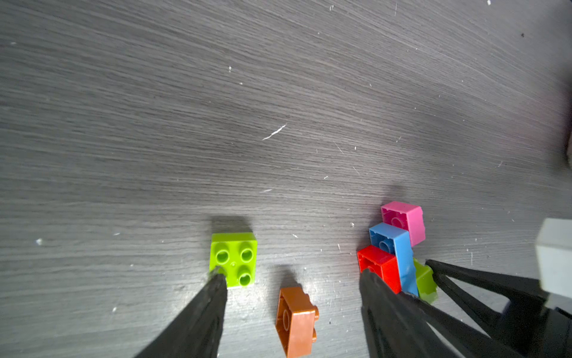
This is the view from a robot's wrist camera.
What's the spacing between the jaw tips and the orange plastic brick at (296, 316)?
6.3 centimetres.
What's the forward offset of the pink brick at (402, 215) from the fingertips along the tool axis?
8.7 centimetres.
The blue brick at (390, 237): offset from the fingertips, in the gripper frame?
Right: 8.8 centimetres, down: 3.8 centimetres and forward: 7.0 centimetres.
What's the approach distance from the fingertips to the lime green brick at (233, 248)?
3.7 centimetres.
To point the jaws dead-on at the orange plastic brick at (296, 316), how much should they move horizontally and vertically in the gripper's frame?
Right: 0.5 centimetres and down: 5.9 centimetres.
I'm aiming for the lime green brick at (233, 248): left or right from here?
Left.
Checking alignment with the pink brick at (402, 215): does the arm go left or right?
Right.
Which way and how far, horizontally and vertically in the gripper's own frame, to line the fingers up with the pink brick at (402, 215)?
Right: 10.4 centimetres and down: 2.8 centimetres.
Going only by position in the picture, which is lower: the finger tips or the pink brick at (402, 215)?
The finger tips.
